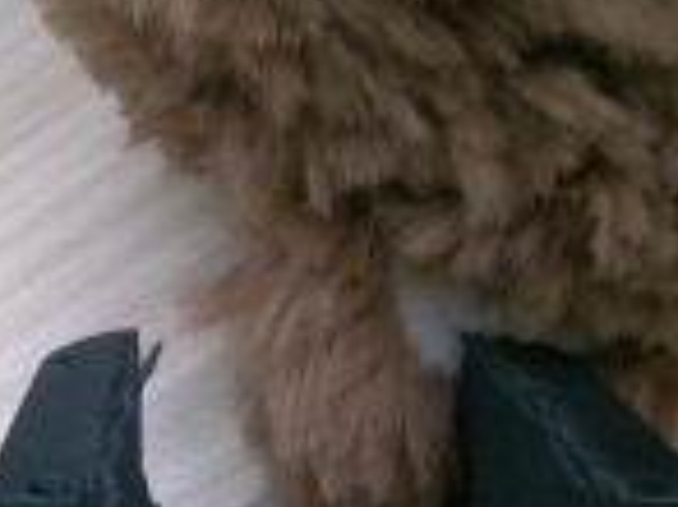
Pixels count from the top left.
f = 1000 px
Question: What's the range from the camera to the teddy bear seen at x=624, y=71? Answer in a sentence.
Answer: In camera coordinates, the teddy bear seen at x=624, y=71 has a depth of 76 millimeters.

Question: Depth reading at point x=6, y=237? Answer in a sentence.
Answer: The distance between the lens and point x=6, y=237 is 147 millimeters.

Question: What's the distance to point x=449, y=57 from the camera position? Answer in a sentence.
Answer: Point x=449, y=57 sits 76 millimeters from the camera.

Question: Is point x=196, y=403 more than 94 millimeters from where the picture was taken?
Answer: yes

